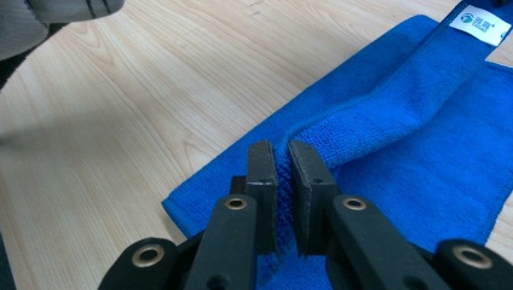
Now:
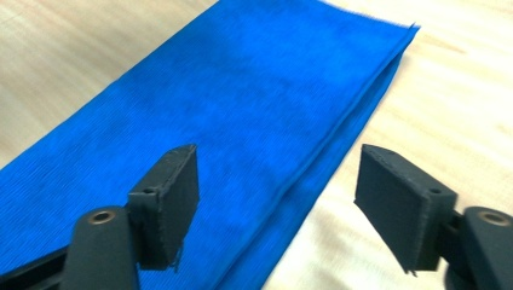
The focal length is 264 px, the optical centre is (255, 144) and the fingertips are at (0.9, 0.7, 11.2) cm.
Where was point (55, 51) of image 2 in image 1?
[239, 57]
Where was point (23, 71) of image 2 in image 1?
[218, 71]
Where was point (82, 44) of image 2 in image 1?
[260, 54]
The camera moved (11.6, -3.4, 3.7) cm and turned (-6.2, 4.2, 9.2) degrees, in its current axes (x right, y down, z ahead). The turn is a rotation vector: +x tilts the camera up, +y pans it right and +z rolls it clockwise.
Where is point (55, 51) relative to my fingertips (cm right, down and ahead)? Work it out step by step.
Match in image 1: (239, 57)
Lens distortion: small
With the camera's turn undone = (239, 57) rotated by (6.2, -4.2, -9.2) degrees = (202, 29)
Disparity in x = 202 - 55 = 147 px
Pixels from centre = 202 - 255 = -53 px
Depth = (focal length · move right - pixels from centre · move ahead) / disparity = (264 · 11.6 - (-53) · 3.7) / 147 = (3062.4 - (-196.1)) / 147 = 3258.5 / 147 = 22.2 cm
Right of the camera ≈ -17.1 cm
Down from the camera ≈ -8.0 cm
Offset = (right, down, depth) - fingertips = (-17.1, -8.0, 22.2) - (0.9, 0.7, 11.2) = (-18.0, -8.7, 11.0) cm
Between the fingers? no
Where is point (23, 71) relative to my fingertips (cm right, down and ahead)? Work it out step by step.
Match in image 1: (218, 71)
Lens distortion: small
With the camera's turn undone = (218, 71) rotated by (6.2, -4.2, -9.2) degrees = (182, 47)
Disparity in x = 182 - 23 = 159 px
Pixels from centre = 182 - 255 = -73 px
Depth = (focal length · move right - pixels from centre · move ahead) / disparity = (264 · 11.6 - (-73) · 3.7) / 159 = (3062.4 - (-270.1)) / 159 = 3332.5 / 159 = 21.0 cm
Right of the camera ≈ -18.7 cm
Down from the camera ≈ -5.8 cm
Offset = (right, down, depth) - fingertips = (-18.7, -5.8, 21.0) - (0.9, 0.7, 11.2) = (-19.6, -6.5, 9.8) cm
Between the fingers? no
